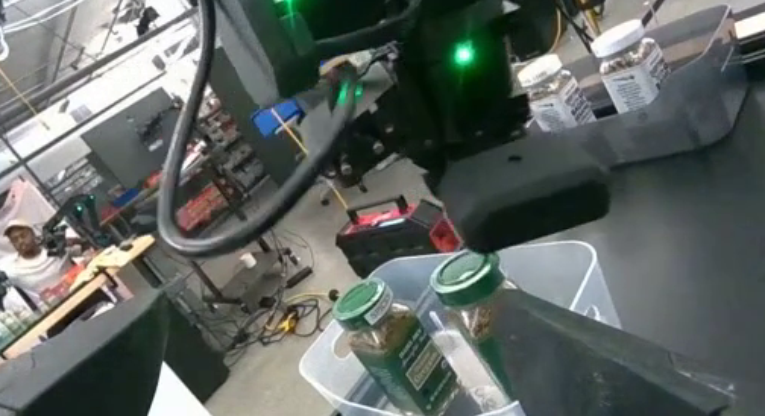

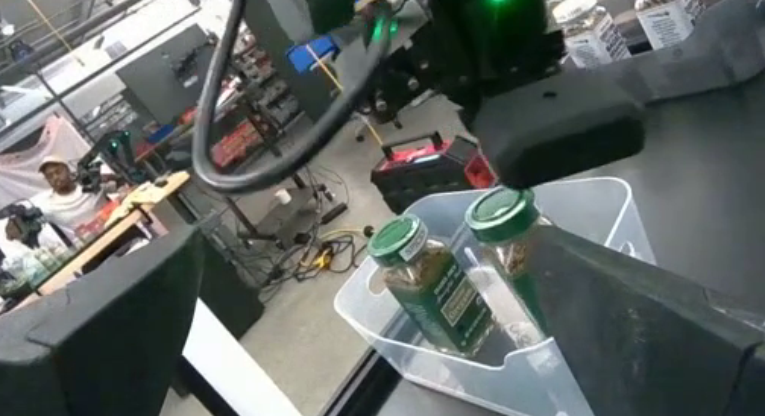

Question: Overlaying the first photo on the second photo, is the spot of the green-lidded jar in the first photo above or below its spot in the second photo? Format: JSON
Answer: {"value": "below"}

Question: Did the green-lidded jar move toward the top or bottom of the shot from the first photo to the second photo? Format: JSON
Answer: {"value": "top"}

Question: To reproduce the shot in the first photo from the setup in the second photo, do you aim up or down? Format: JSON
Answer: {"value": "up"}

